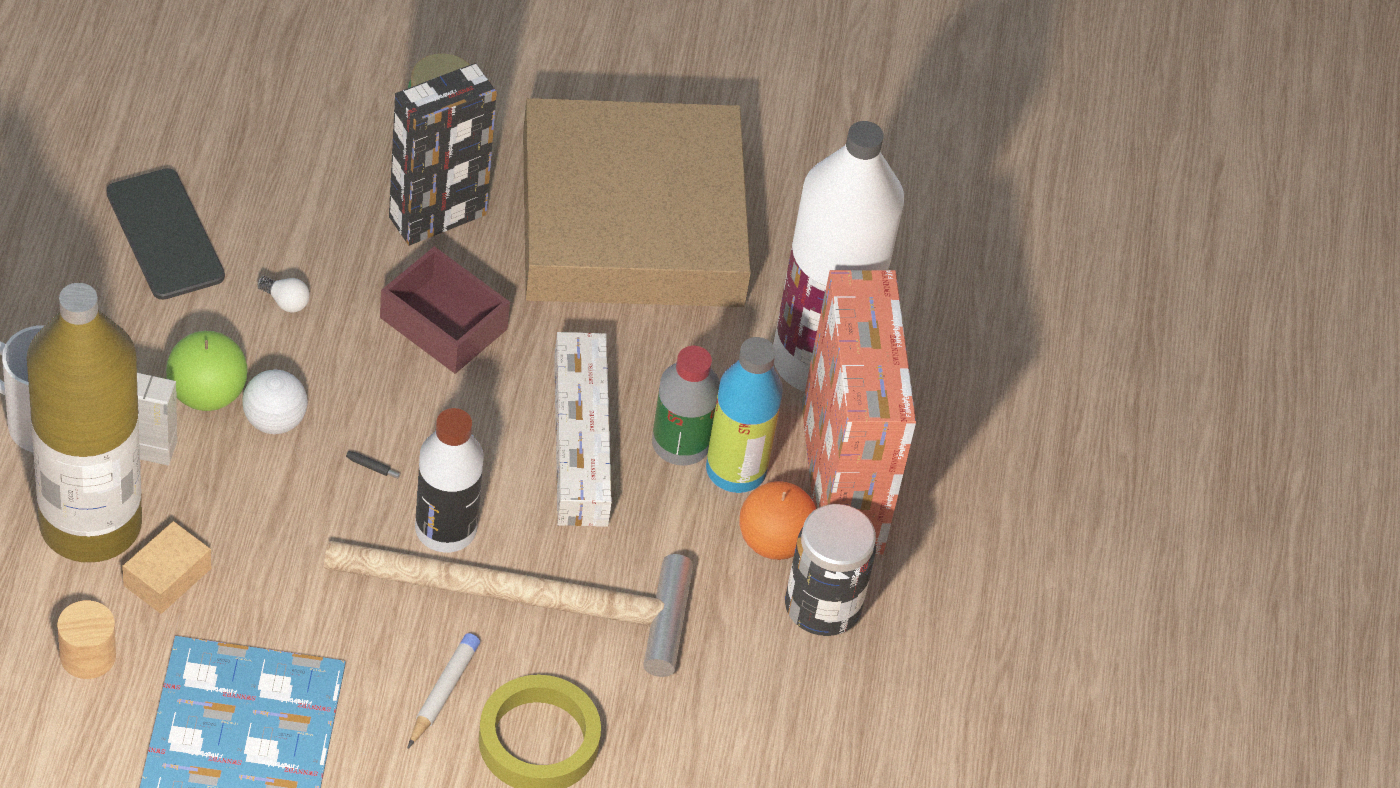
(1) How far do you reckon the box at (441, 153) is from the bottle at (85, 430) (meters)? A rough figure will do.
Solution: around 0.5 metres
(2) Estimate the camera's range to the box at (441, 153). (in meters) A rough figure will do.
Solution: around 3.3 metres
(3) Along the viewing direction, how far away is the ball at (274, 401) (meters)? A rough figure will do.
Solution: around 3.2 metres
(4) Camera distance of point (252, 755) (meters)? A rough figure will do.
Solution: around 3.1 metres
